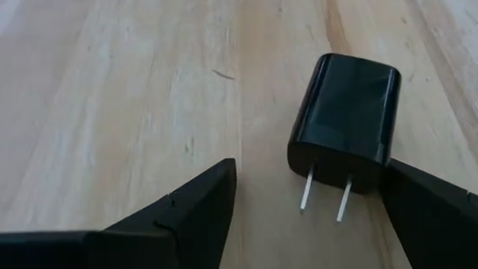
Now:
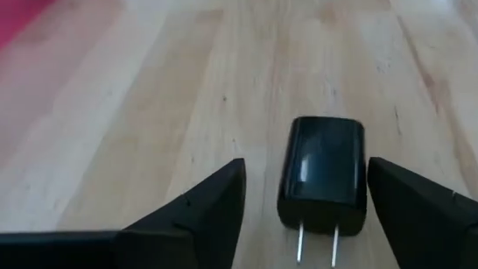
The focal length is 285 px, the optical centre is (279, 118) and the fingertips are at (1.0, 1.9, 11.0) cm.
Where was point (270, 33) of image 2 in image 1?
out of view
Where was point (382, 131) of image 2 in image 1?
[263, 12]
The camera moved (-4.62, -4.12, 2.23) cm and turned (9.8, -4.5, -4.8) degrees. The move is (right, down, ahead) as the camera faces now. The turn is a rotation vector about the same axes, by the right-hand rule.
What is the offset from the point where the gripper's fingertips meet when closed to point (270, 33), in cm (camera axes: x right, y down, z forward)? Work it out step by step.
In image 1: out of view, so can't triangulate
Depth by eye ≈ 21.8 cm
Right of the camera = (x - centre x) · depth / focal length = (270 - 279) · 21.8 / 285 = -0.7 cm
Down from the camera = (y - centre y) · depth / focal length = (33 - 118) · 21.8 / 285 = -6.5 cm
From the fingertips = (right, down, depth) - fingertips = (-0.7, -6.5, 21.8) - (1.0, 1.9, 11.0) = (-1.7, -8.4, 10.8) cm
Between the fingers? no
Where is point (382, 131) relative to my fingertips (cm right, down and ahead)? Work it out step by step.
In image 1: (263, 12)
Lens distortion: small
Without the rotation = (263, 12) rotated by (-9.8, 4.5, 4.8) degrees = (292, 65)
Parallax in x = 292 - 382 = -90 px
Pixels from centre = 292 - 279 = 13 px
Depth = (focal length · move right - pixels from centre · move ahead) / parallax = (285 · (-4.62) - 13 · 2.23) / (-90) = (-1316.7 - 28.99) / (-90) = -1345.69 / (-90) = 15.0 cm
Right of the camera = (x - centre x) · depth / focal length = (382 - 279) · 15.0 / 285 = 5.4 cm
Down from the camera = (y - centre y) · depth / focal length = (131 - 118) · 15.0 / 285 = 0.7 cm
From the fingertips = (right, down, depth) - fingertips = (5.4, 0.7, 15.0) - (1.0, 1.9, 11.0) = (4.4, -1.2, 4.0) cm
Between the fingers? no
